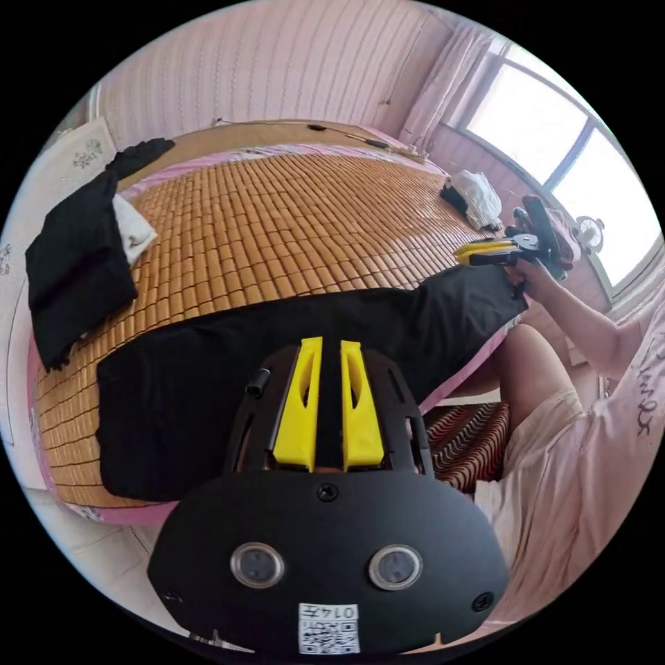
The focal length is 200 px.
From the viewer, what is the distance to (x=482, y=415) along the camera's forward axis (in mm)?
384

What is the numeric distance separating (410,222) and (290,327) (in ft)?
1.68

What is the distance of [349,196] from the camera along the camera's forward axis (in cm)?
50.3

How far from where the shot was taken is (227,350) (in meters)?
0.24

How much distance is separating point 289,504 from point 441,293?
45.4cm

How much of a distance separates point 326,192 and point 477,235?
0.64 meters

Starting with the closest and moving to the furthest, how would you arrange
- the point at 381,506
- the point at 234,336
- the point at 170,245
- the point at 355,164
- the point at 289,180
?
the point at 381,506
the point at 234,336
the point at 170,245
the point at 289,180
the point at 355,164

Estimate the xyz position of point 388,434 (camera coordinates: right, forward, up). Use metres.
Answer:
(0.020, 0.067, -0.036)

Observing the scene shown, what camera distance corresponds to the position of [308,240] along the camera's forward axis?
15.00 inches

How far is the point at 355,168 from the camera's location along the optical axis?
2.018 ft

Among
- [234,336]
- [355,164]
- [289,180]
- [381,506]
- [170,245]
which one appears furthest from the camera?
[355,164]

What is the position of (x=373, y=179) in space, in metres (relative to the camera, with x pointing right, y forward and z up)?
(0.150, 0.596, 0.608)

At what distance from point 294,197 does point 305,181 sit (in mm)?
123

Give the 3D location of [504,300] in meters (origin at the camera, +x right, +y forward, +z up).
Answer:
(0.531, 0.465, 0.115)

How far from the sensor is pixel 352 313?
0.32 metres

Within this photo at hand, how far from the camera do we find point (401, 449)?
0.06 m

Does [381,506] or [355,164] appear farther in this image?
[355,164]

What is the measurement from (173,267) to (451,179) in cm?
110.2

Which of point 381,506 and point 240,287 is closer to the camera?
point 381,506

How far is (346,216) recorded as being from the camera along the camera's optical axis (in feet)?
1.48

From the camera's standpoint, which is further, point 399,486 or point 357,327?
point 357,327

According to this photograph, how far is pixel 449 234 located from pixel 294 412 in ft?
2.40

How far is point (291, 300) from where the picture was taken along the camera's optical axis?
0.30 metres
